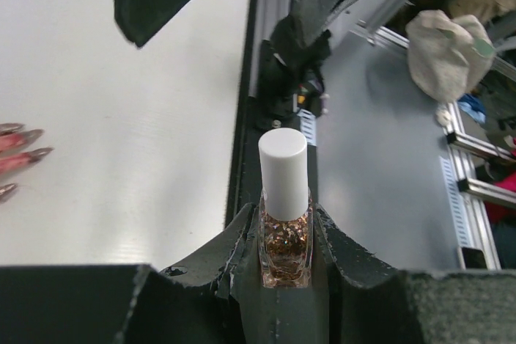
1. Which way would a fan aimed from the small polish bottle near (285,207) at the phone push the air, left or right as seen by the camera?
right
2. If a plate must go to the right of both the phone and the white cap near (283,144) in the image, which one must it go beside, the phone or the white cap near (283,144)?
the phone
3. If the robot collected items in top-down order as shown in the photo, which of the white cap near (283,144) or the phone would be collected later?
the phone
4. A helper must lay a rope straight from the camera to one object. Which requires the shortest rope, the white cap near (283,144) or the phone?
the white cap
